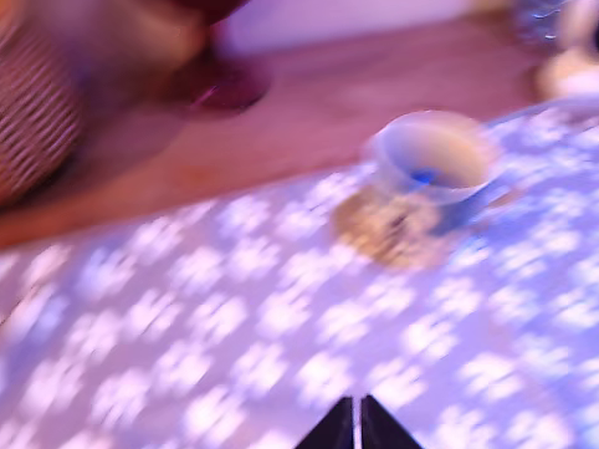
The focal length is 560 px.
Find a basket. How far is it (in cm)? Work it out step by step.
Position in the image: (8, 101)
Edges: (7, 202), (8, 17)
Size in the image = √((8 − 7)² + (202 − 17)²) = 185 px
Real size ≈ 12.8 cm
Distance from the camera = focal length × real size / size in the image = 560 × 12.8 / 185 = 38.7 cm
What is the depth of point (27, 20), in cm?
38.6
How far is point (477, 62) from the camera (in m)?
0.588
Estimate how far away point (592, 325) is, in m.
0.382
